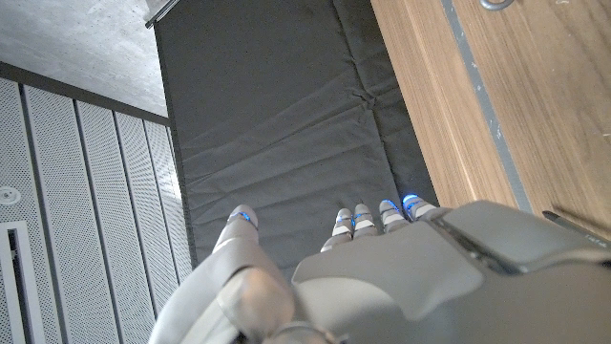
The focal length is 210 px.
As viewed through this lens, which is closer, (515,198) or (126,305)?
(515,198)

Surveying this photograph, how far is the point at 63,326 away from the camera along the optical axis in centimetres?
92.0

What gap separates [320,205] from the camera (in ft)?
2.18

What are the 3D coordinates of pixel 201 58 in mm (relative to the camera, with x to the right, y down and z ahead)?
(-421, -458, 852)

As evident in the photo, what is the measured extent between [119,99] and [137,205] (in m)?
0.66

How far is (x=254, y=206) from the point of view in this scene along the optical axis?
743 mm

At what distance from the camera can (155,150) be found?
1568 mm

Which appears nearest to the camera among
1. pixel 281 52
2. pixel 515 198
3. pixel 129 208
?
pixel 515 198

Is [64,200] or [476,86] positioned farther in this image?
[64,200]

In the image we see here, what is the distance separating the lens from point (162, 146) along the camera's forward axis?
1.64m

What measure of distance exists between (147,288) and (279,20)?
1476mm

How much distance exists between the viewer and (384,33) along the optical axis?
49.3 cm

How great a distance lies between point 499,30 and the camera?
0.605 feet

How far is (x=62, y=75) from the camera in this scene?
1124 mm

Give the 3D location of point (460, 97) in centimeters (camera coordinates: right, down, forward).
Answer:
(19.7, -9.9, 27.1)

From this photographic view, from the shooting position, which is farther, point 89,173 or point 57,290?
point 89,173

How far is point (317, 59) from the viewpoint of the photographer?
25.89 inches

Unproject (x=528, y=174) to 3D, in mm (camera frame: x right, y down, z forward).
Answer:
(210, -7, 200)

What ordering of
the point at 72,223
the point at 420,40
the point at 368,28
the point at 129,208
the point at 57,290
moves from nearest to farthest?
the point at 420,40 → the point at 368,28 → the point at 57,290 → the point at 72,223 → the point at 129,208

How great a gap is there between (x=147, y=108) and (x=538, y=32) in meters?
1.99

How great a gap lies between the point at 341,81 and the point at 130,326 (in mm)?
1511

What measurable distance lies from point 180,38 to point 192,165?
512 millimetres

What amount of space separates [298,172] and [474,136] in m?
0.49
